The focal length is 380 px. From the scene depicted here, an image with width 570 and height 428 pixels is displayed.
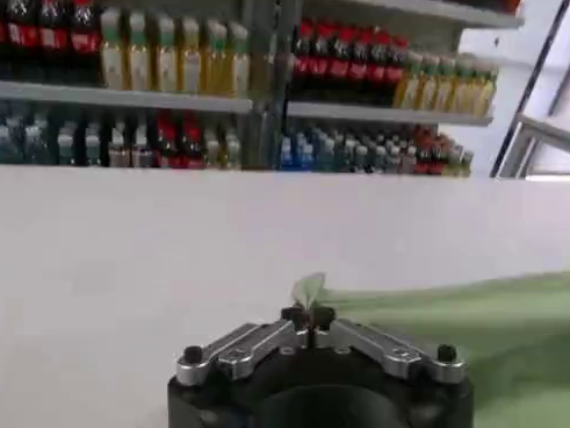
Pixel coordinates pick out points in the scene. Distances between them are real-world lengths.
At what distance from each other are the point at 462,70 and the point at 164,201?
1.338m

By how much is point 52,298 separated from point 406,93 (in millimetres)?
1336

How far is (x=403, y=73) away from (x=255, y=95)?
54.6 cm

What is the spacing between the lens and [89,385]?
0.784 ft

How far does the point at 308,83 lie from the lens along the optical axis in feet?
4.172

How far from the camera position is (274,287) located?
348 millimetres

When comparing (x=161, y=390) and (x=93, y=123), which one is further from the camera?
(x=93, y=123)

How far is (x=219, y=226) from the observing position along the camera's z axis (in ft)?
1.390

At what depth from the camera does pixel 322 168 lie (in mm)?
1398

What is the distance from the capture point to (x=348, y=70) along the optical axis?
4.202ft

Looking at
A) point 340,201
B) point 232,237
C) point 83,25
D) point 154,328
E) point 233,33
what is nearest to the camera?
point 154,328

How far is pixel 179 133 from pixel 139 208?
0.877 metres

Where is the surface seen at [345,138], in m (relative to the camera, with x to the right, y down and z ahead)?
(0.238, -0.295, 1.516)

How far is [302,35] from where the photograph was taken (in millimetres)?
1191

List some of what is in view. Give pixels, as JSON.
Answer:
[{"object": "shirt", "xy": [493, 326]}]

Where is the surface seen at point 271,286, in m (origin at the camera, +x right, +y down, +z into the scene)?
(-0.013, 0.066, 0.349)

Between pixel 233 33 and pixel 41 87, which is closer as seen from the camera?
pixel 41 87

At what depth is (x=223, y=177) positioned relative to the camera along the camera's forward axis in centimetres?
53.7
